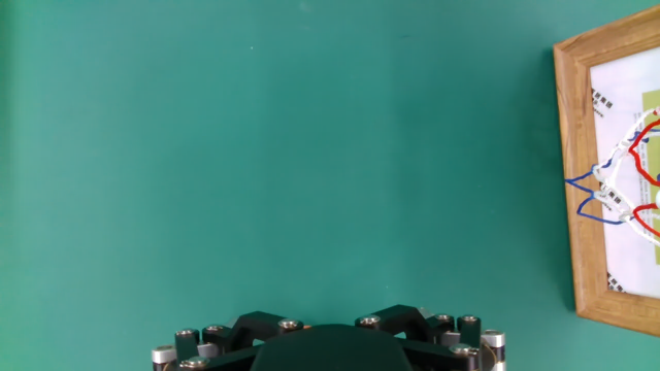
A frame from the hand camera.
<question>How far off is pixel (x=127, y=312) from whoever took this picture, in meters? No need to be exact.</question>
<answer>~0.45 m.</answer>
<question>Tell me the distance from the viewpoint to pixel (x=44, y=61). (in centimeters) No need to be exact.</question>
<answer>~44 cm.</answer>
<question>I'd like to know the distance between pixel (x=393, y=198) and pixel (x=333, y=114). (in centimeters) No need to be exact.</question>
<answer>~10 cm.</answer>
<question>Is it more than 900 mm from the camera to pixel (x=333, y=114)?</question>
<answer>No.</answer>
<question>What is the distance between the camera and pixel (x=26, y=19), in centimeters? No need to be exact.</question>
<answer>~44 cm.</answer>
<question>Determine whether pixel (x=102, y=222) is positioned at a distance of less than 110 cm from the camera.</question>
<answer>Yes.</answer>
